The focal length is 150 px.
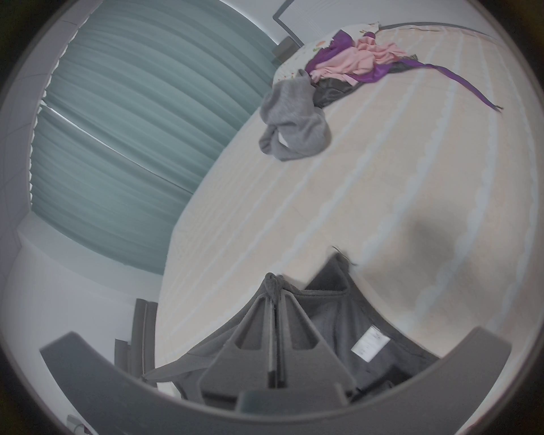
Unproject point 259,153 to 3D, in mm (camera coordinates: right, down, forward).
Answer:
(-38, -204, 452)

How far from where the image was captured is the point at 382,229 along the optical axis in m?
0.13

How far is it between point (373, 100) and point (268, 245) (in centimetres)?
34.3

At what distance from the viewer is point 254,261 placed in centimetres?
25.1

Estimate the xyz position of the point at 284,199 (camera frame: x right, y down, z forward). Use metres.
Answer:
(0.023, -0.032, 0.265)

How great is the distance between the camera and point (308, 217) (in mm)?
210

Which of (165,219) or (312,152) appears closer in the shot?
(312,152)

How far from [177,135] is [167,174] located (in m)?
0.40

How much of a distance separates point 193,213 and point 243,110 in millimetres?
1058

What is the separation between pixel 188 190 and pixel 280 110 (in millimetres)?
1493

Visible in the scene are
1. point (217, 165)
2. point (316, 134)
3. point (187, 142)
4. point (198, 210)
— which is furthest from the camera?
point (187, 142)

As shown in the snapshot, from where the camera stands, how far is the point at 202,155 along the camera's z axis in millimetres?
1279

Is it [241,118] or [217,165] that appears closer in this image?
[217,165]

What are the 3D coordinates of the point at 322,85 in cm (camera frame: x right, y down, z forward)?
(12.9, -33.2, 28.2)

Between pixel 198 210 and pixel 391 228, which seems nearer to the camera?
pixel 391 228

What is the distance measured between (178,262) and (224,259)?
0.52m

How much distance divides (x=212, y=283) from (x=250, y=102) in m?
1.50

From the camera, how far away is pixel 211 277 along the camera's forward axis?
1.102 ft

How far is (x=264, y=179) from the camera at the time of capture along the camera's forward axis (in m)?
0.35

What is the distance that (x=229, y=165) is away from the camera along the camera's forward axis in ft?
2.20

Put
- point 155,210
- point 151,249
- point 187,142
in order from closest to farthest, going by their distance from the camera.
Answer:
point 187,142, point 155,210, point 151,249

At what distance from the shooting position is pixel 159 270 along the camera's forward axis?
1923mm

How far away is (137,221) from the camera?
137.4 centimetres
